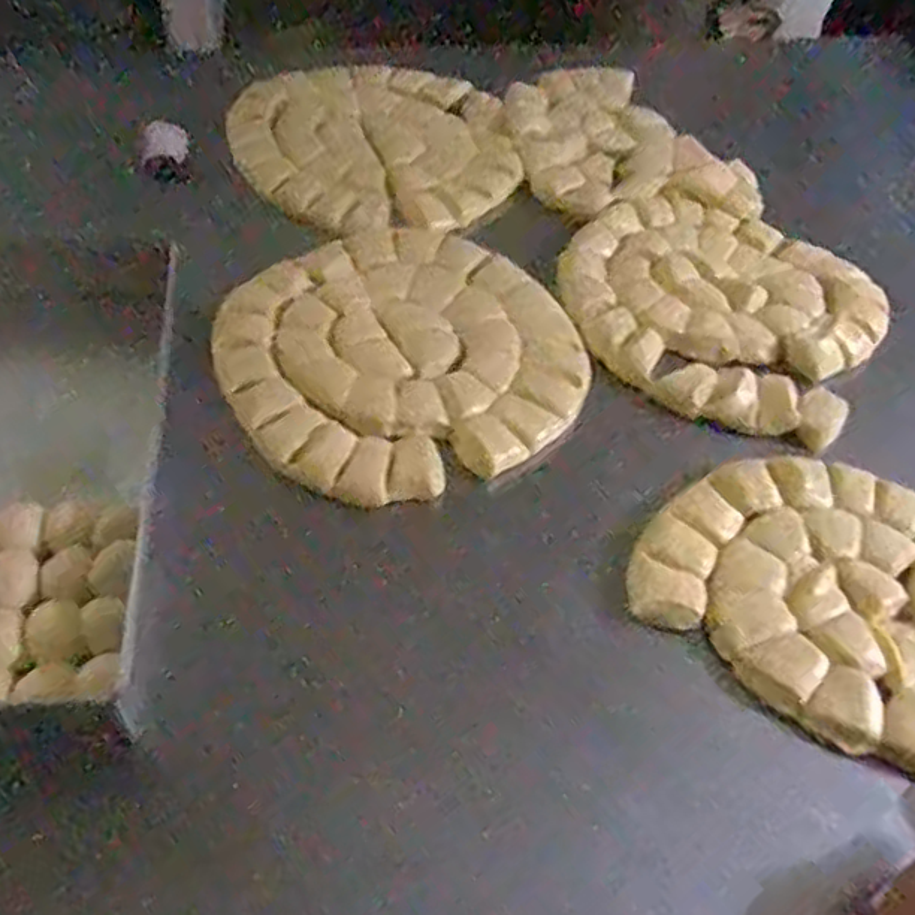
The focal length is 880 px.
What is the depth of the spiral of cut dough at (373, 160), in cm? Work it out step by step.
Opposite edges: (230, 154), (511, 143)
Actual span ~ 29.6 cm
Apparent span = sqrt((511 - 230)**2 + (154 - 143)**2) = 281 px
Distance = focal length * actual span / apparent span = 880 * 29.6 / 281 = 92.7 cm
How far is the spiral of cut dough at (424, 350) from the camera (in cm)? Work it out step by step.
Opposite edges: (213, 366), (591, 366)
Actual span ~ 31.8 cm
Apparent span = 591 - 213 = 378 px
Distance = focal length * actual span / apparent span = 880 * 31.8 / 378 = 74.0 cm
